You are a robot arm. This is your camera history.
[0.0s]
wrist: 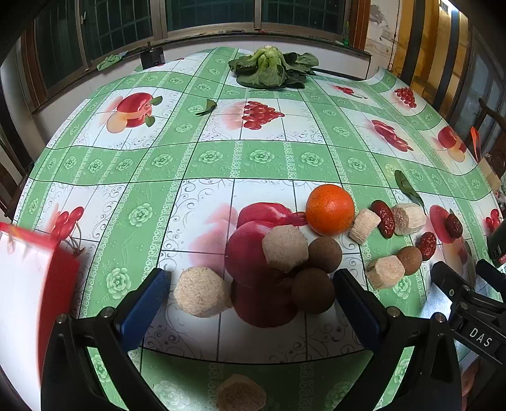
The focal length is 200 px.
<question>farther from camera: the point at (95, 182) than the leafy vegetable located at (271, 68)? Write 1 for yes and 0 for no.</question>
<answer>0</answer>
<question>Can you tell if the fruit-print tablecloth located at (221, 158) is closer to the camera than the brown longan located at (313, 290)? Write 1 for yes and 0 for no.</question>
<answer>0</answer>
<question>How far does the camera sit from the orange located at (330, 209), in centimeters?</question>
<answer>About 10.9 cm</answer>
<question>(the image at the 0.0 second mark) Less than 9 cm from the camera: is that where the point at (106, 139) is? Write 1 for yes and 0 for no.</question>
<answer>0</answer>
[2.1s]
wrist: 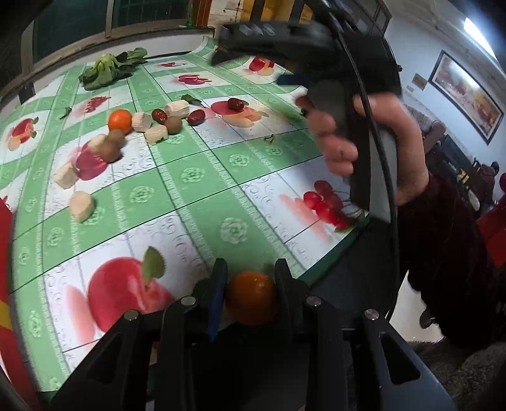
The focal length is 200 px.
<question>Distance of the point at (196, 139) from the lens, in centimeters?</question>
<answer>About 20.6 cm</answer>
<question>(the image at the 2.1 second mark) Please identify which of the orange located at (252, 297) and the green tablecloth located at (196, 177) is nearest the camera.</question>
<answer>The orange</answer>
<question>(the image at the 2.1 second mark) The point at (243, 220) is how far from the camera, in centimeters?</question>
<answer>About 15.5 cm</answer>
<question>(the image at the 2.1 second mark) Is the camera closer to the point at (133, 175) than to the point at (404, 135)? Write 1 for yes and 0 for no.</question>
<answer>0</answer>
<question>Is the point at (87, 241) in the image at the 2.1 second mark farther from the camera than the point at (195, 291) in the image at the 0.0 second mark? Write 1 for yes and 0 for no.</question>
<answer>1</answer>
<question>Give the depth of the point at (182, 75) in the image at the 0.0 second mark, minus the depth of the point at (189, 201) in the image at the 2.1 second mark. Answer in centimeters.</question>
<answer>11.3 cm</answer>
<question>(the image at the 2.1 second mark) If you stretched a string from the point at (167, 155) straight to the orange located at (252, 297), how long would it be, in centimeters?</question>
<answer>About 16.0 cm</answer>
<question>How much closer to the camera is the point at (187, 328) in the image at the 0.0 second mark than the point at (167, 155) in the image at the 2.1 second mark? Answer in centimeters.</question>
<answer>9.0 cm</answer>
